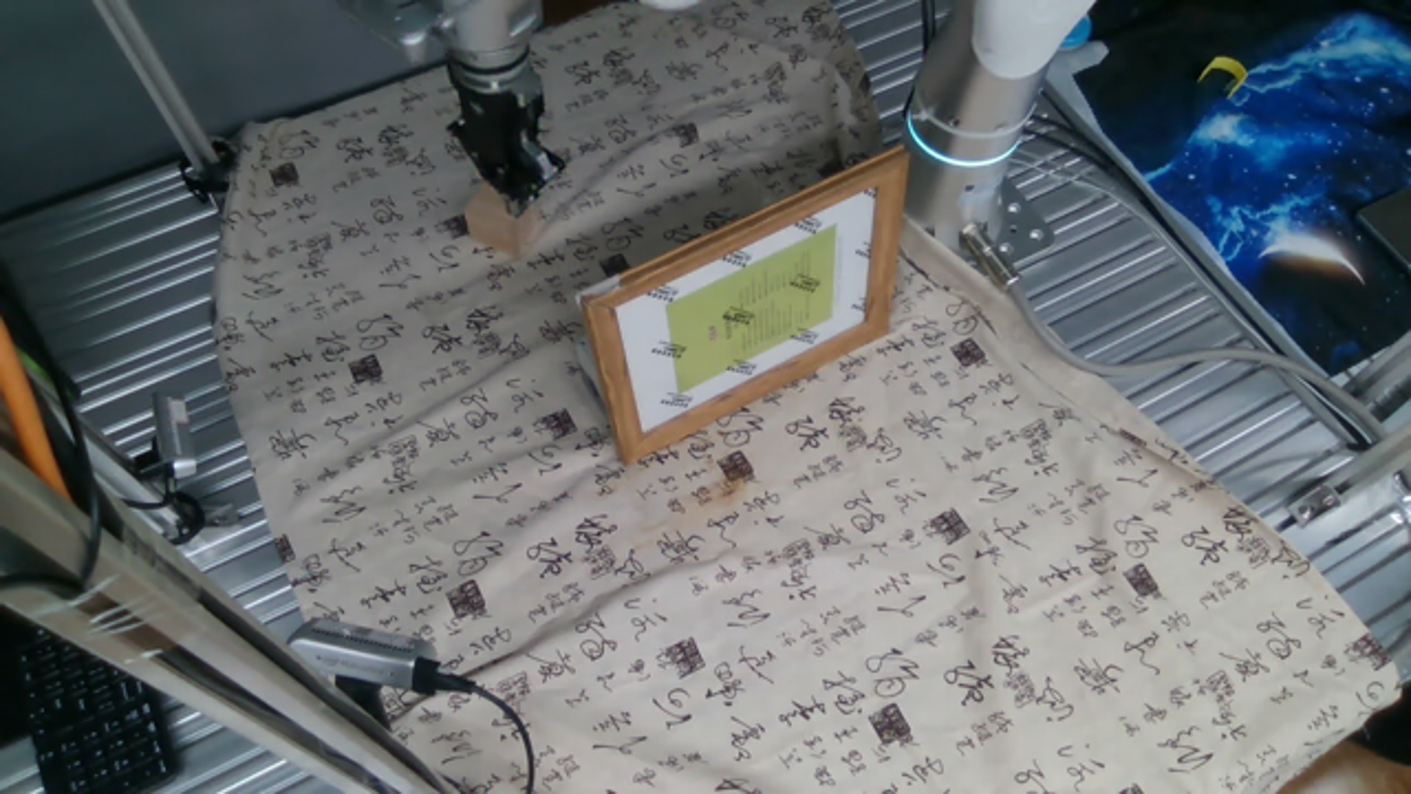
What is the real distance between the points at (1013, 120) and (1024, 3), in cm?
16.5
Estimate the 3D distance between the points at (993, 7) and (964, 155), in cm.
20.1
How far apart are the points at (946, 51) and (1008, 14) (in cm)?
9.8
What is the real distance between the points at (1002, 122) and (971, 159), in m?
0.056
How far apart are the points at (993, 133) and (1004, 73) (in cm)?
8.2
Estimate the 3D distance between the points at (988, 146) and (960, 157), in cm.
3.2
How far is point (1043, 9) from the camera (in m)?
0.902
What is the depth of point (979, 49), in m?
0.949
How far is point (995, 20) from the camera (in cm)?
90.5
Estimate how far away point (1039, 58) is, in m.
0.964
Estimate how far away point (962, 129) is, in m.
1.041
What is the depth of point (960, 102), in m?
1.015
